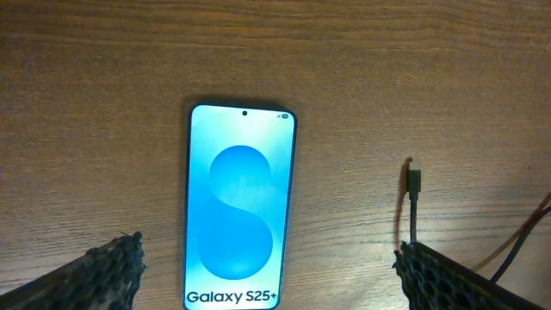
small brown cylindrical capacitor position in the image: no small brown cylindrical capacitor visible
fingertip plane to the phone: 9.8 cm
